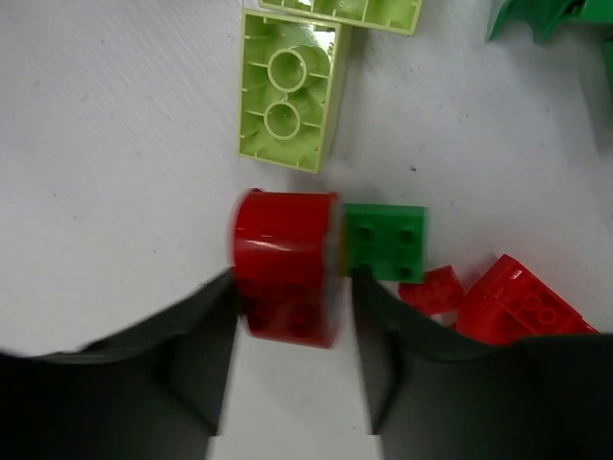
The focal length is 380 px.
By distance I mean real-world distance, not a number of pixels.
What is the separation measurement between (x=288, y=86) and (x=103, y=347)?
9.2 cm

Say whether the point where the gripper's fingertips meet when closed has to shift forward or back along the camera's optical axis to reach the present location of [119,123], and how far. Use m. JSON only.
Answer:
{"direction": "forward", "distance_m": 0.021}

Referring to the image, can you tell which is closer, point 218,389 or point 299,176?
point 218,389

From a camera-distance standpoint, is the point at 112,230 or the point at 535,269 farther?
the point at 112,230

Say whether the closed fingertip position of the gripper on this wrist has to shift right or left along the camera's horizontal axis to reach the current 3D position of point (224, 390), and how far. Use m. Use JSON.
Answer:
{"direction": "left", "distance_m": 0.021}

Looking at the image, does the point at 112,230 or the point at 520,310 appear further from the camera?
the point at 112,230

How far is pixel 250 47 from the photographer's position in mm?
120

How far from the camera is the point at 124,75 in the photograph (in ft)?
0.521

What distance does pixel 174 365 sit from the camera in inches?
3.05

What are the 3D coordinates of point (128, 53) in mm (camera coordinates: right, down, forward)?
(-75, -75, 154)

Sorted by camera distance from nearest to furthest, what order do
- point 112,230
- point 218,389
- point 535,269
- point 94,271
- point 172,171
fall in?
point 218,389, point 535,269, point 172,171, point 112,230, point 94,271

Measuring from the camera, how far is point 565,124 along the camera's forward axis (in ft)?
0.398

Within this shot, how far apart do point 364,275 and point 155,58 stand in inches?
4.74

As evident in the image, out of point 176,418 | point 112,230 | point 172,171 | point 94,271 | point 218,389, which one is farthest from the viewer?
point 94,271

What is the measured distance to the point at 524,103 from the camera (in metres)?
0.122

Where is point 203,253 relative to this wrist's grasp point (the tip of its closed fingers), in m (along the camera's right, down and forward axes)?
(-0.048, -0.007, 0.043)

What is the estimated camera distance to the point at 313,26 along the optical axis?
112 mm

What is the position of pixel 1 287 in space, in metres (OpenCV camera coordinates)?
(-0.216, 0.036, 0.260)

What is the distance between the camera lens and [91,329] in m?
0.252

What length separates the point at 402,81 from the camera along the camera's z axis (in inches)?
5.10

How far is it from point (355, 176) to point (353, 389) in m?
0.122

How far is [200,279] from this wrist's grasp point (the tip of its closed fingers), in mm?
74

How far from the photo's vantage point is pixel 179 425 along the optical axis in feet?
0.263

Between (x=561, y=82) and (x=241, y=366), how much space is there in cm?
20.5

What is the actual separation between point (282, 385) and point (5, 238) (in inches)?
7.74

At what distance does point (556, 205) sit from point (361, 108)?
7.9 cm

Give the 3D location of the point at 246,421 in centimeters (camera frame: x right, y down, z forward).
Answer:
(-4.2, 12.5, 25.0)
